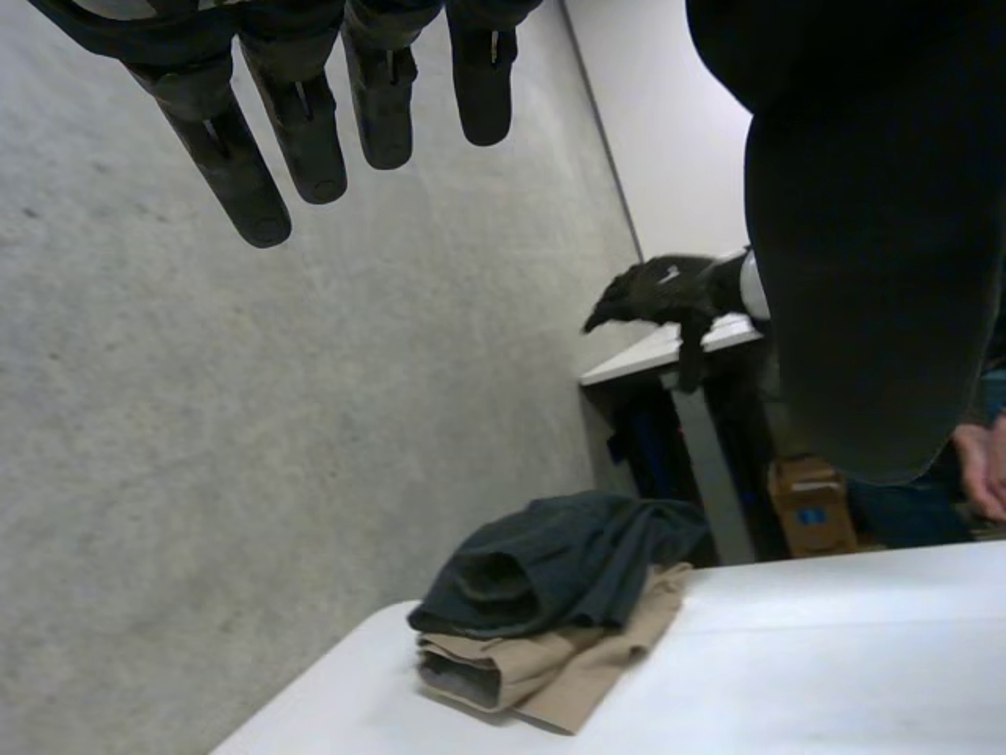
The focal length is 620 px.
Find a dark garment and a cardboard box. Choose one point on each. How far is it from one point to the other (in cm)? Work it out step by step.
Dark garment: at (563, 562), depth ≈ 54.5 cm
Cardboard box: at (805, 486), depth ≈ 166.1 cm
Gap across the image ≈ 77.2 cm
Depth gap = 166.1 - 54.5 = 111.6 cm
Straight-line distance = sqrt(gap across the image^2 + depth gap^2) = sqrt(77.2^2 + 111.6^2) = 135.7 cm
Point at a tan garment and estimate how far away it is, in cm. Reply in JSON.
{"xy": [554, 677], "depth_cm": 52.2}
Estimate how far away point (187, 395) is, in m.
0.730
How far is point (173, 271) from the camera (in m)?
0.753
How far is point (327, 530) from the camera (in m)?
0.862
